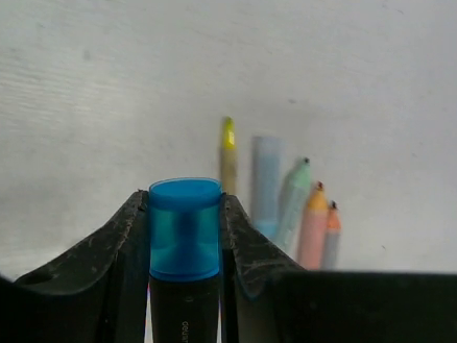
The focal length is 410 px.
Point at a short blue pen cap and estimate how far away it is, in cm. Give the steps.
Location: (183, 216)
Endpoints: (185, 178), (185, 280)
Size in pixels = 280 - 178 = 102 px
Real size: about 3.8 cm
Depth = focal length * real size / size in pixels = 410 * 3.8 / 102 = 15.3 cm
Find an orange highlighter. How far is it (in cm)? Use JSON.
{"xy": [315, 216], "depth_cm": 39.3}
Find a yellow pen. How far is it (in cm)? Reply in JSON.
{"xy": [229, 153], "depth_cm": 33.6}
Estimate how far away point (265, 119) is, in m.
0.365
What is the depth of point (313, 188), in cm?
40.6
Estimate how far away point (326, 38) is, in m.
0.403
